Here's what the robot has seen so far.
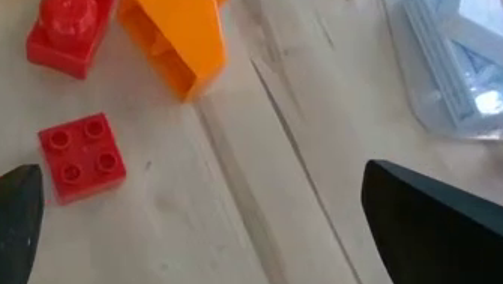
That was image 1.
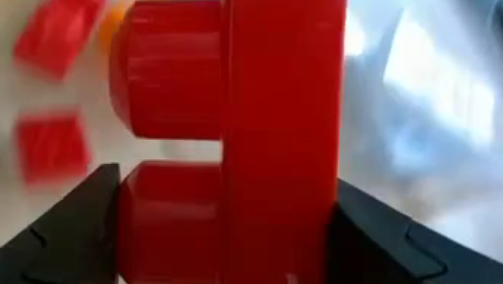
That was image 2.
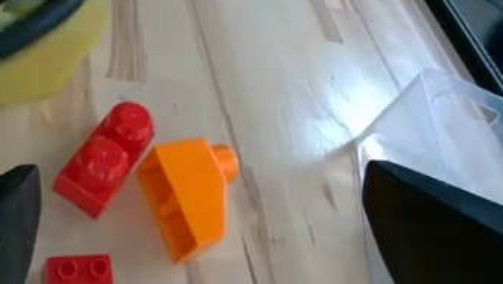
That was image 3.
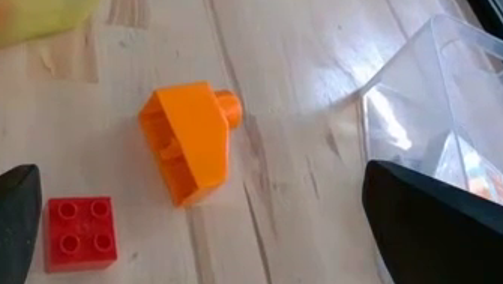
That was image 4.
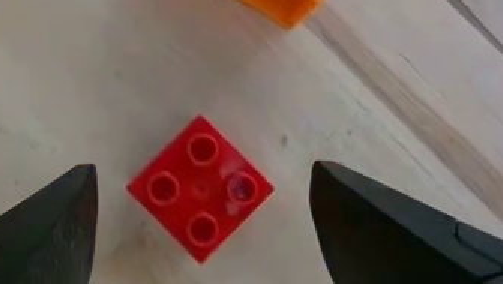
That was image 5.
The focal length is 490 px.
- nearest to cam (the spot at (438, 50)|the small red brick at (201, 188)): the small red brick at (201, 188)
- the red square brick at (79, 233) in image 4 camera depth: 227 millimetres
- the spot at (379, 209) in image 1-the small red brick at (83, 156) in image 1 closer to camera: the spot at (379, 209) in image 1
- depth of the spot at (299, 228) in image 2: 86 millimetres
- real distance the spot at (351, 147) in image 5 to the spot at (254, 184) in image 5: 45 millimetres
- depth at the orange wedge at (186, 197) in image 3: 275 millimetres
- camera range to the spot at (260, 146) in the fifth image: 169 millimetres
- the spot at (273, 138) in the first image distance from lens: 269 millimetres
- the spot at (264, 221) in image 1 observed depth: 252 millimetres
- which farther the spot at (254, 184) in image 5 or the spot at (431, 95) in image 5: the spot at (431, 95) in image 5
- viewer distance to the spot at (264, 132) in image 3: 378 millimetres
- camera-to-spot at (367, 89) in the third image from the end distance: 478 millimetres
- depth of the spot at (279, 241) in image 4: 309 millimetres
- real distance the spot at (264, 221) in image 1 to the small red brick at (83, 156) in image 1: 96 millimetres
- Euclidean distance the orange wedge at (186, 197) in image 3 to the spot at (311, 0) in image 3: 315 millimetres
